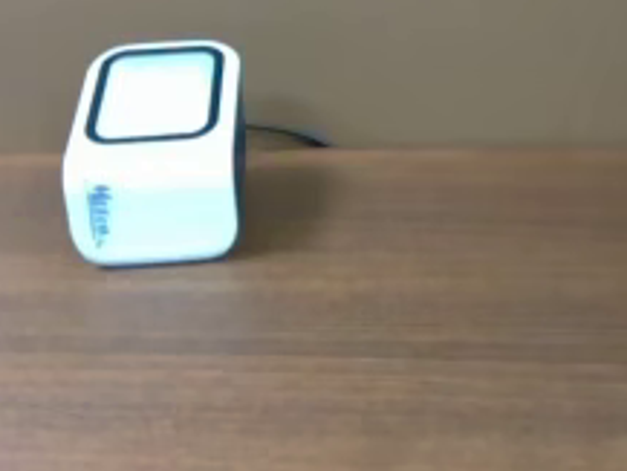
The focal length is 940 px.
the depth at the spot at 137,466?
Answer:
Roughly 38.7 cm.
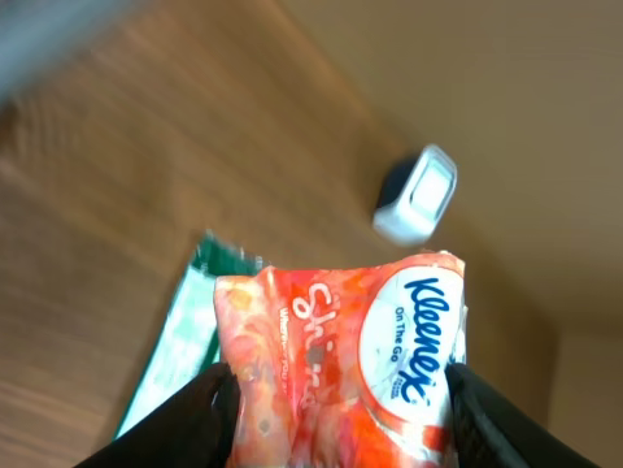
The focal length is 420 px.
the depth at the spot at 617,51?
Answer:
Roughly 43.1 cm.
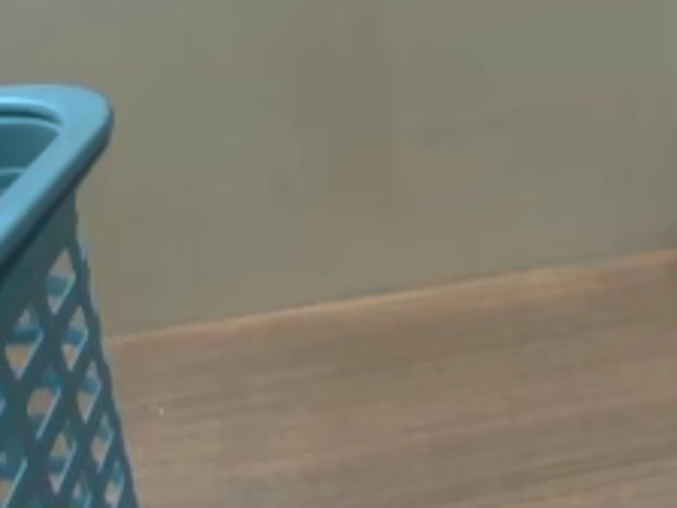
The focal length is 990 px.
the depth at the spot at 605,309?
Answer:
Roughly 68.1 cm.
